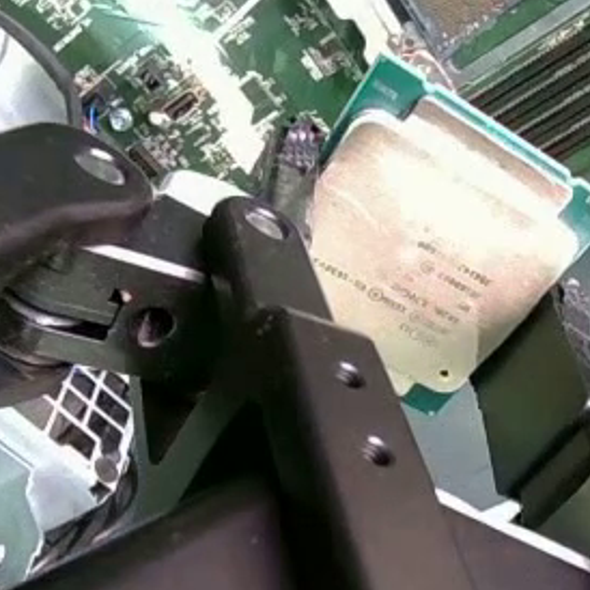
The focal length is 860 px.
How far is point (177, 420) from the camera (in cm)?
12.4
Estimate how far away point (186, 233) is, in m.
0.12
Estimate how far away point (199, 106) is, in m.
0.30
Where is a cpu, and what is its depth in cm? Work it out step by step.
Pixel: (442, 233)
Opposite edges: (321, 170), (529, 313)
Size in the image = sqrt((529 - 321)^2 + (313 - 170)^2) = 252 px
Real size ≈ 4.4 cm
Distance from the camera = focal length * real size / size in the image = 860 * 4.4 / 252 = 15.0 cm
